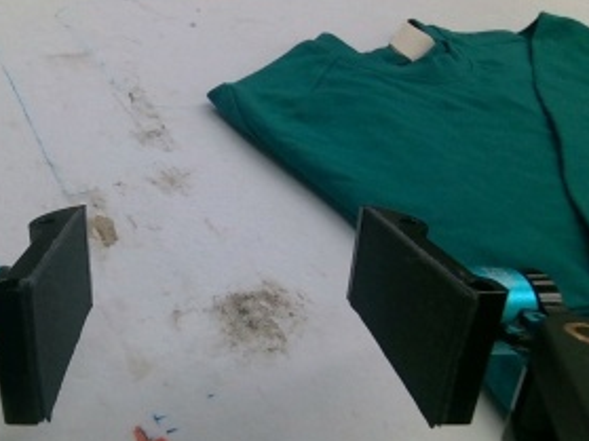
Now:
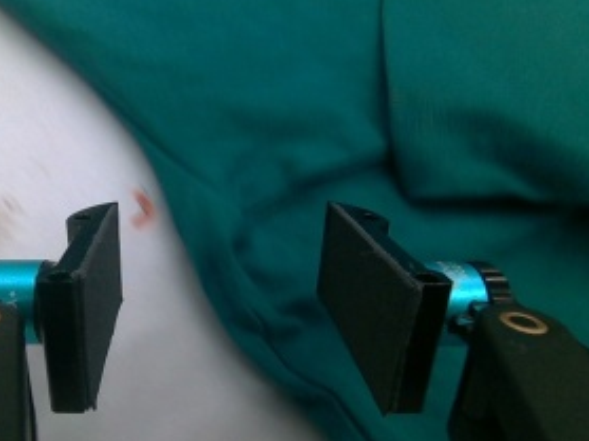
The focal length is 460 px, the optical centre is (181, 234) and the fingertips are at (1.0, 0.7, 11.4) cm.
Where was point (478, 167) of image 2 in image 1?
out of view
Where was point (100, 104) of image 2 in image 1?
[354, 232]
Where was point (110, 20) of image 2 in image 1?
[359, 170]
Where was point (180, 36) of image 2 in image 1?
[416, 190]
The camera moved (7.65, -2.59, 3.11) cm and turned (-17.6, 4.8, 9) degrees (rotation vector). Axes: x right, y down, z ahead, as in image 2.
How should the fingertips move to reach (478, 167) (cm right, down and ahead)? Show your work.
In image 1: out of view, so can't triangulate
Estimated depth ≈ 12.6 cm
Right of the camera = (x - centre x) · depth / focal length = (478 - 181) · 12.6 / 460 = 8.1 cm
Down from the camera = (y - centre y) · depth / focal length = (167 - 234) · 12.6 / 460 = -1.8 cm
Offset = (right, down, depth) - fingertips = (8.1, -1.8, 12.6) - (1.0, 0.7, 11.4) = (7.1, -2.5, 1.2) cm
Between the fingers? no
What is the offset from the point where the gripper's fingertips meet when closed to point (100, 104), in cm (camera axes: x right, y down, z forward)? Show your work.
In image 1: (354, 232)
Lens distortion: small
With the camera's turn undone = (354, 232) rotated by (17.6, -4.8, -9) degrees = (306, 63)
Parallax in x = 306 - 100 = 206 px
Pixels from centre = 306 - 181 = 125 px
Depth = (focal length · move right - pixels from centre · move ahead) / parallax = (460 · 7.65 - 125 · 3.11) / 206 = (3519 - 388.75) / 206 = 3130.25 / 206 = 15.2 cm
Right of the camera = (x - centre x) · depth / focal length = (100 - 181) · 15.2 / 460 = -2.7 cm
Down from the camera = (y - centre y) · depth / focal length = (104 - 234) · 15.2 / 460 = -4.3 cm
Offset = (right, down, depth) - fingertips = (-2.7, -4.3, 15.2) - (1.0, 0.7, 11.4) = (-3.7, -5.0, 3.8) cm
Between the fingers? no
